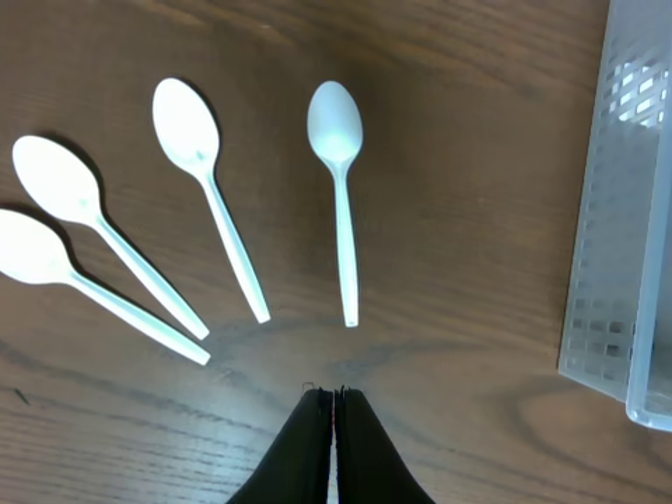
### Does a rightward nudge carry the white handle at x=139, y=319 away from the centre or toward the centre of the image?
toward the centre

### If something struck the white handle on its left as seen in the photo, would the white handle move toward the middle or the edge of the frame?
the middle

